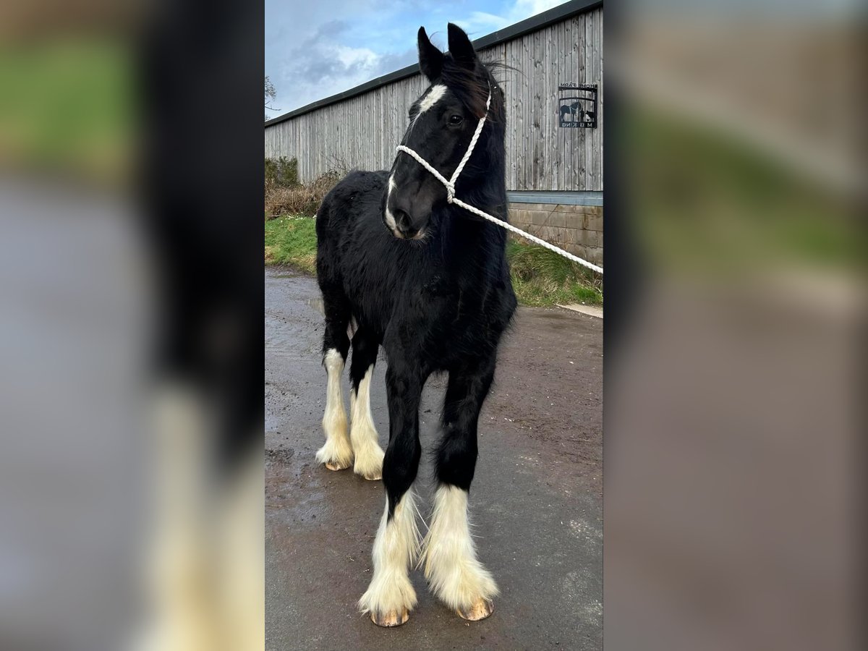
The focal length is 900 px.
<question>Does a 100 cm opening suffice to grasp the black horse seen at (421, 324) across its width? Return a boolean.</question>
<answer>true</answer>
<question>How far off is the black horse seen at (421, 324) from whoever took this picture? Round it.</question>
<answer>287 cm</answer>
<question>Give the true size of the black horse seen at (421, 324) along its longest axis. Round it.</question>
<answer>195 cm</answer>
